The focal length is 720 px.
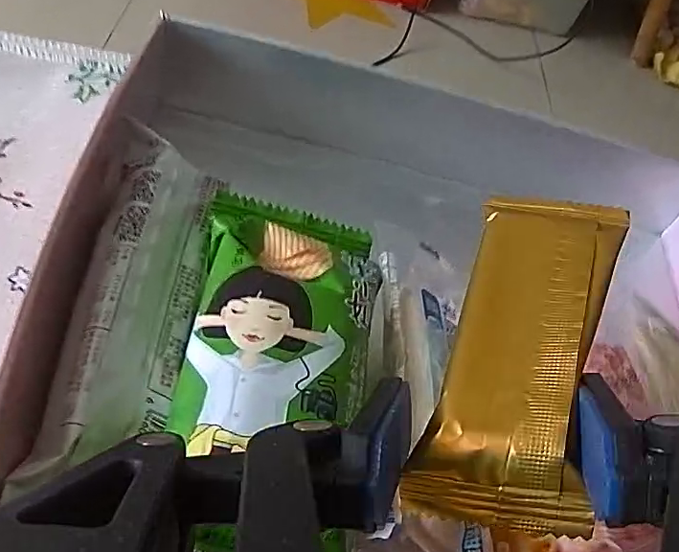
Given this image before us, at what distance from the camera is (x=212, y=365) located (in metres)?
0.175

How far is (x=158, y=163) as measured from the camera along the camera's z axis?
0.733 feet

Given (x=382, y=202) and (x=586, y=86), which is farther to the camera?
(x=586, y=86)

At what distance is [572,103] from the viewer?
0.941 m

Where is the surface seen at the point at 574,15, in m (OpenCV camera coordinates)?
(0.351, -0.401, 1.003)

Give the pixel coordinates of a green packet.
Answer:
(266, 333)

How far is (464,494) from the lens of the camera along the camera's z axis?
12.3 cm

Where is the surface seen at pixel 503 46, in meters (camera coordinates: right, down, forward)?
(0.231, -0.333, 0.980)

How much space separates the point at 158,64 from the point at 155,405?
0.136 metres

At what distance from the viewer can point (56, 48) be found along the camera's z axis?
0.289 metres

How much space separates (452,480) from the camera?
0.407 ft

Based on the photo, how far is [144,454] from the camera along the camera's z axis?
95 mm

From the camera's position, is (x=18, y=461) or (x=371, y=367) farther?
(x=371, y=367)

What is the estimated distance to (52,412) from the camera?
172 millimetres

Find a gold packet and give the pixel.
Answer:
(534, 333)

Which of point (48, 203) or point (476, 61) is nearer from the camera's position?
point (48, 203)

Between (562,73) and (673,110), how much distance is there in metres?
0.199

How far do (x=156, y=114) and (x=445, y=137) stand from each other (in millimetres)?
117

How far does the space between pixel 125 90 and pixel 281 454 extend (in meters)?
0.166
